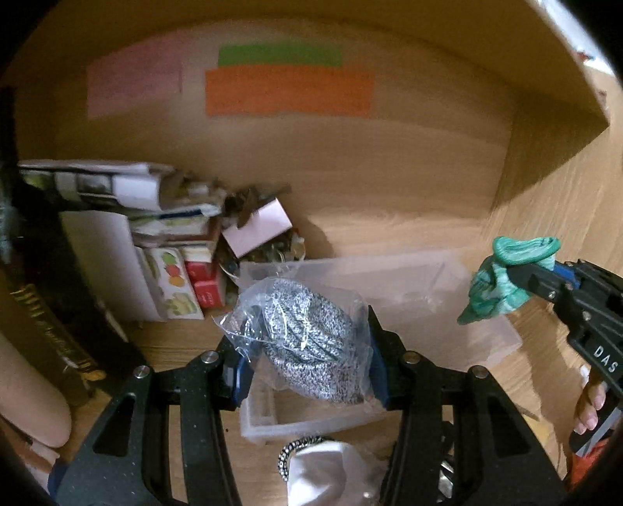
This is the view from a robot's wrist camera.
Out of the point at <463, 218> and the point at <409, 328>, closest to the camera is the point at <409, 328>.
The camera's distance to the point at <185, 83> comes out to 20 centimetres.
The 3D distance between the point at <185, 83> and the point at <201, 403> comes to 30 centimetres.
